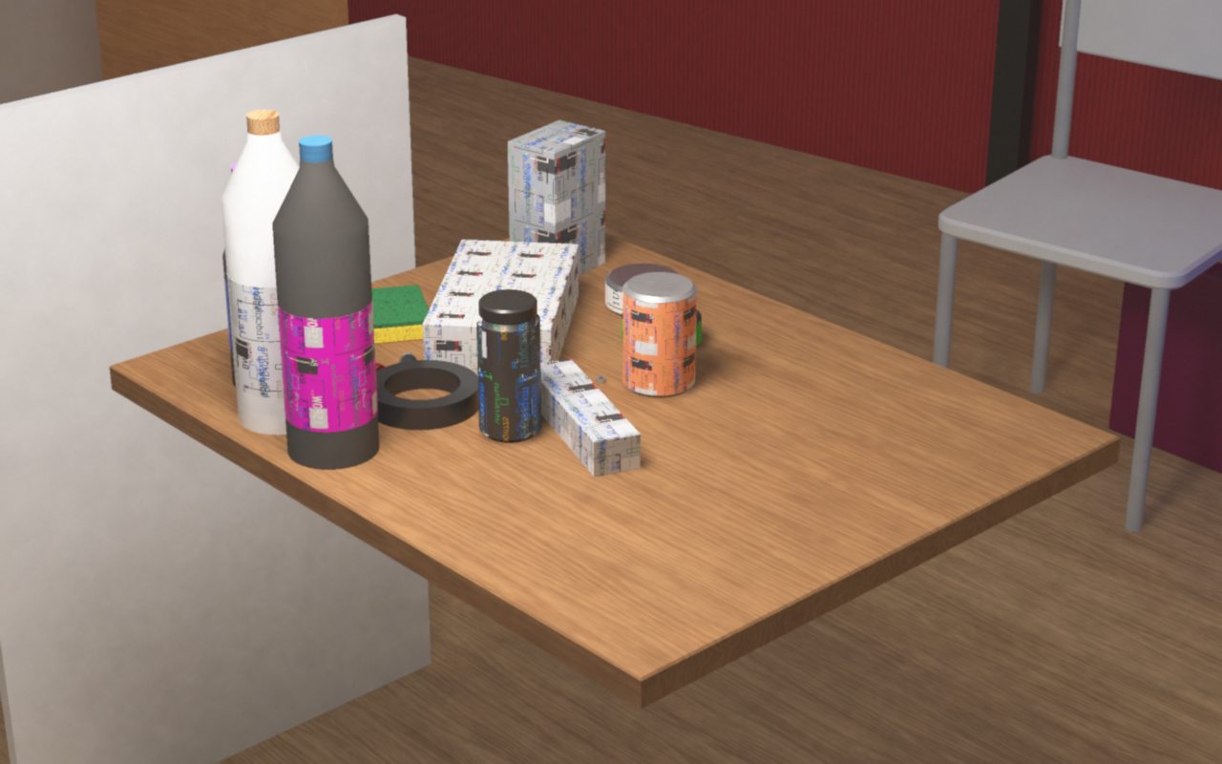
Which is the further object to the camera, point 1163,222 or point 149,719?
point 1163,222

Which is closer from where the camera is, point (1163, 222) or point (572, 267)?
point (572, 267)

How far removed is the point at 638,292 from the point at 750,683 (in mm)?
1157

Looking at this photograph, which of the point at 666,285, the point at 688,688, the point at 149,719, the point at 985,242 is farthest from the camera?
the point at 985,242

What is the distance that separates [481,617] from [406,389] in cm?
118.6

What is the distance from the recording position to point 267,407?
211.1 cm

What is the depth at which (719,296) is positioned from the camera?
2438mm

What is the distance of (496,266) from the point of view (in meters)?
2.35

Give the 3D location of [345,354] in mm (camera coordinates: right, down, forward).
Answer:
(-245, -25, 2011)

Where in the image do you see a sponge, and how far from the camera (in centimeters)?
(398,313), 233.2 centimeters

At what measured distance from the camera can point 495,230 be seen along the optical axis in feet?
15.86

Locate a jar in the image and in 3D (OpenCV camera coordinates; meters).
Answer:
(509, 366), at (-0.096, -0.015, 2.066)

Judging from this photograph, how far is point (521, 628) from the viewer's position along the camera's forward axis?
72.27 inches

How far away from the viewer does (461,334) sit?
2.21 meters

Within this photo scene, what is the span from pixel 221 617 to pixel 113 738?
8.25 inches

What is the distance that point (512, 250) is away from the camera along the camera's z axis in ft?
7.86

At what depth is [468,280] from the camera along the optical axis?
2.32m

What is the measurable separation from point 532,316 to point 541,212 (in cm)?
39.3

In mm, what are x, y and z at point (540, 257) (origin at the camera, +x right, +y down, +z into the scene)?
(-77, -136, 2378)
